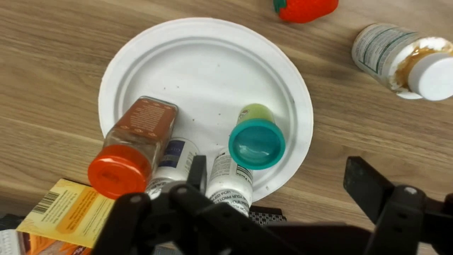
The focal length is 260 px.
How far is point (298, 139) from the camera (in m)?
0.27
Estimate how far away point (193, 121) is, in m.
0.29
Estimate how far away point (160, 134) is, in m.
0.22
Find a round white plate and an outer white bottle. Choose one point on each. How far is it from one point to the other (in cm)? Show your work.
Round white plate: pixel (199, 63), depth ≈ 25.3 cm
Outer white bottle: pixel (405, 57), depth ≈ 16.8 cm
Difference in the image plane ≈ 14.4 cm
Depth difference = 25.3 - 16.8 = 8.5 cm
Total distance = √(difference in the image plane² + depth difference²) = √(14.4² + 8.5²) = 16.7 cm
